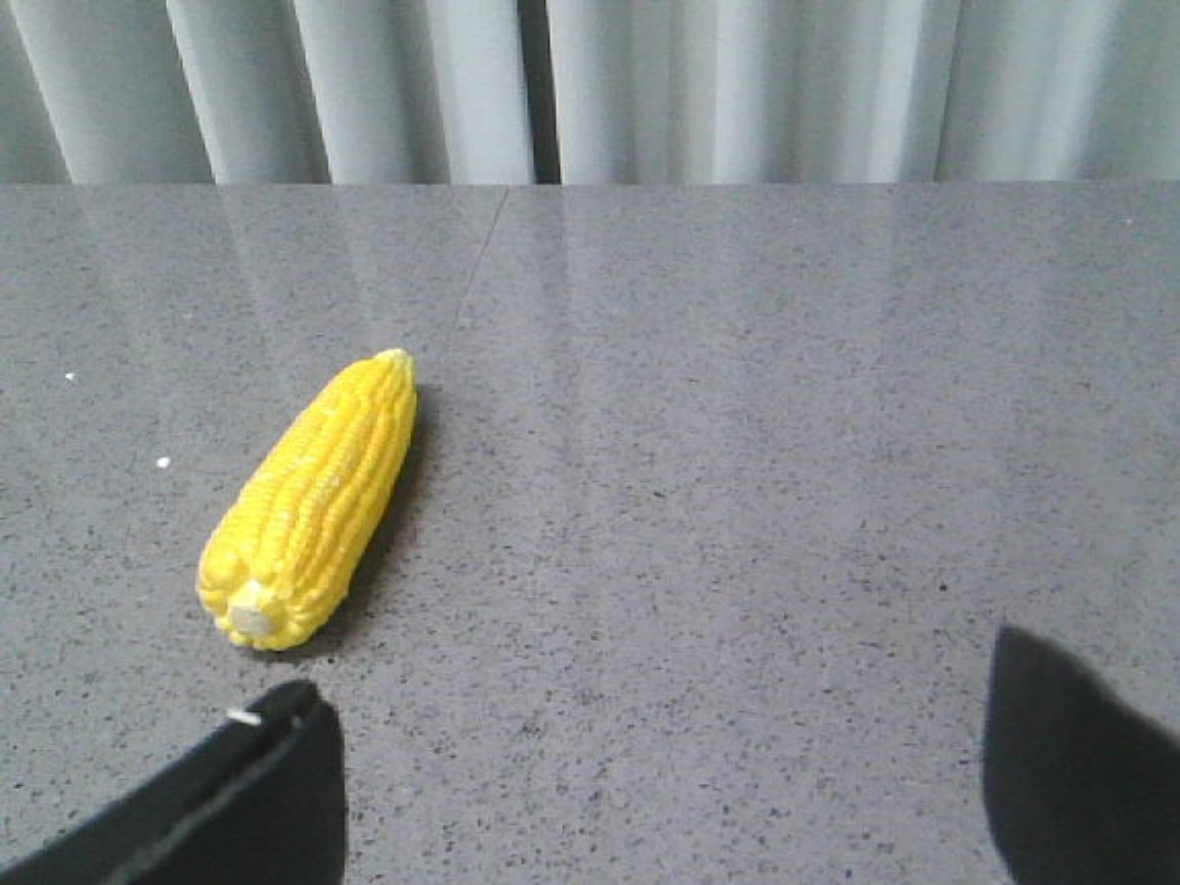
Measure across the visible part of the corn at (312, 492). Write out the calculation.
Real span ≈ 4.8 cm
Edge pixels: (265, 460), (371, 533)
Span in the image = sqrt((371 - 265)^2 + (533 - 460)^2) = 129 px
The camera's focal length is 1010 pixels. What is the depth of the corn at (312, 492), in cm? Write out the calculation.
Depth = focal length * real span / span in the image = 1010 * 4.8 / 129 = 37.6 cm
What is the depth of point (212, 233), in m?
0.68
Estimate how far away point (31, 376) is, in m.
0.53
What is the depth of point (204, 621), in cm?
38.7
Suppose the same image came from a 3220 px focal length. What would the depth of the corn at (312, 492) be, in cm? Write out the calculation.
Depth = focal length * real span / span in the image = 3220 * 4.8 / 129 = 119.8 cm
